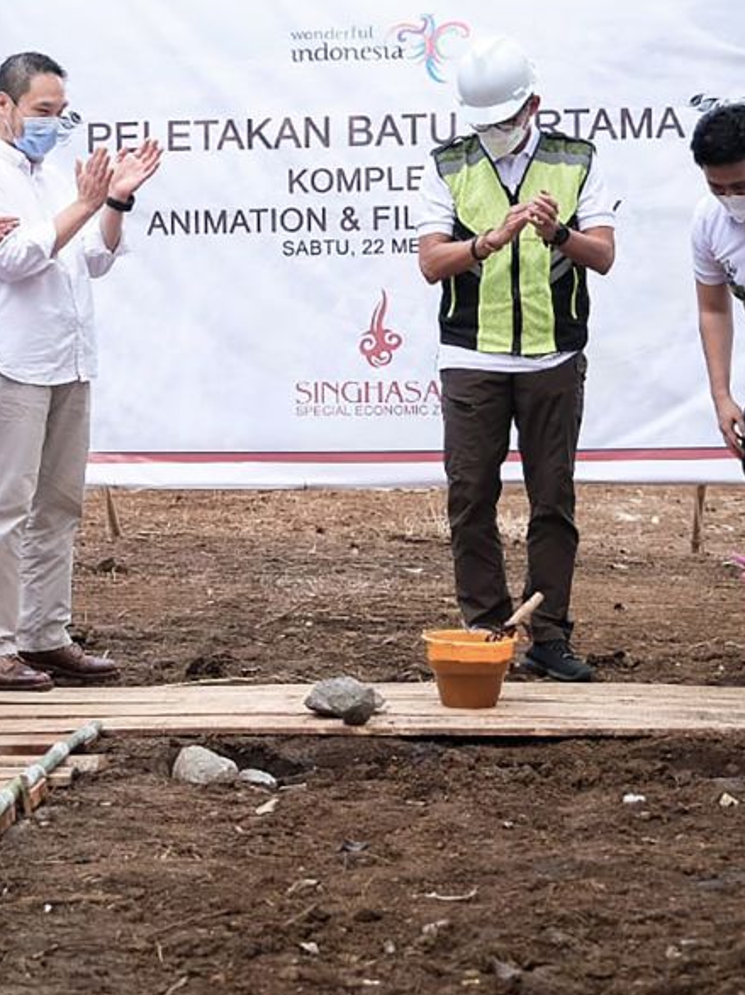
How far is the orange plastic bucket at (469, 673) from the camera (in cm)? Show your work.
Edges: (424, 650), (515, 650)
Physical size: about 24.0 cm
Size in the image = 515 - 424 = 91 px
Focal length: about 2030 px
Distance from the camera = focal length * physical size / size in the image = 2030 * 24.0 / 91 = 535.4 cm
